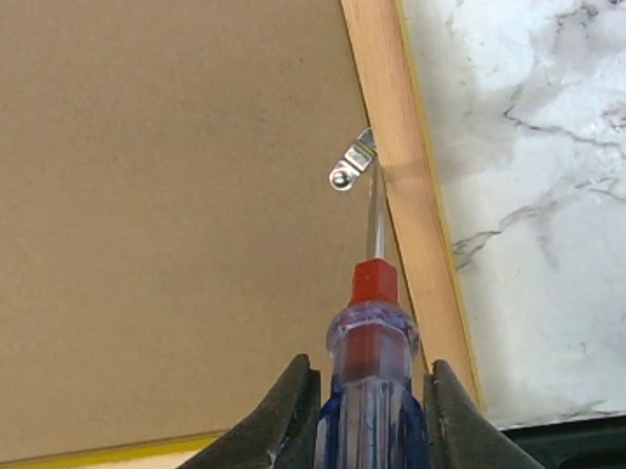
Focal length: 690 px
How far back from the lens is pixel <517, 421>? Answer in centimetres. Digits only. 25.3
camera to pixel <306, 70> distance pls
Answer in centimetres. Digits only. 21.6
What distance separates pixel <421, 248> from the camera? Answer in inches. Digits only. 8.7
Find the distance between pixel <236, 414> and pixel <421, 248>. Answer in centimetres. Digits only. 10.0
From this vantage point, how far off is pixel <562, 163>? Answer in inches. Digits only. 8.6
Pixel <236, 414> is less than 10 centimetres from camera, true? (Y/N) N
